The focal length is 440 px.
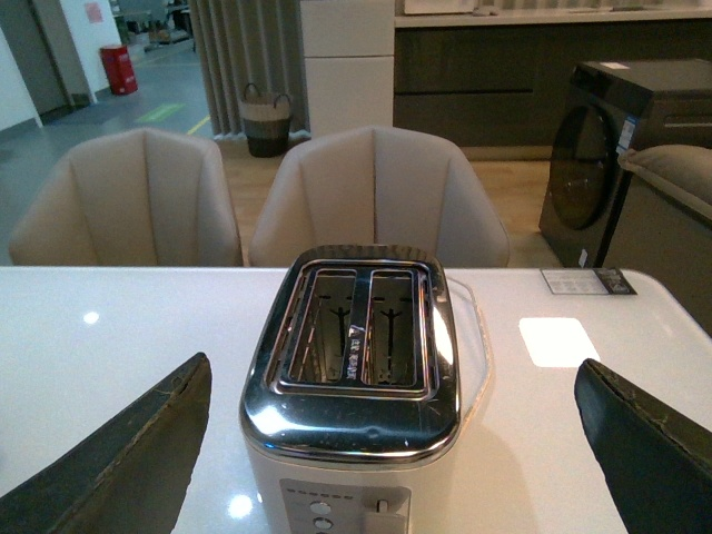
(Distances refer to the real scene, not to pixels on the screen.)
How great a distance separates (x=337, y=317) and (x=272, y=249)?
0.44 meters

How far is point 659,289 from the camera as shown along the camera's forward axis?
72.4 centimetres

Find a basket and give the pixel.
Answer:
(267, 119)

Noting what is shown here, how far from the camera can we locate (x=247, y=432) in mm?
285

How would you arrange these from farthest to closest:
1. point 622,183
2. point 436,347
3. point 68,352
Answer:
point 622,183 > point 68,352 > point 436,347

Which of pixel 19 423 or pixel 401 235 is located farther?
pixel 401 235

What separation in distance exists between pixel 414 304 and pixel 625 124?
1648 mm

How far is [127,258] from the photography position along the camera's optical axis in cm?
100.7

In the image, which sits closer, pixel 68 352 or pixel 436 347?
pixel 436 347

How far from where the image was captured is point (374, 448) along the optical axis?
10.45 inches

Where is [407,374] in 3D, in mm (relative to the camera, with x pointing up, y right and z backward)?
(-76, 38, -331)

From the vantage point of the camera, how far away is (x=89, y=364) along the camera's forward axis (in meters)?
0.59

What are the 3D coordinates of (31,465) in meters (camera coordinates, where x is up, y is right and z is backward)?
(-0.204, -0.343, -0.463)

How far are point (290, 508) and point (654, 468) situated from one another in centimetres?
27.5

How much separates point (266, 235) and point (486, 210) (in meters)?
0.42

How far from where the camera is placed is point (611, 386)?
0.09 metres

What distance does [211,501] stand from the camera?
0.43 meters

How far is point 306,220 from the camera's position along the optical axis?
0.89 m

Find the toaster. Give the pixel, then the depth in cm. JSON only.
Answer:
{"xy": [353, 414], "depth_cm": 28.6}
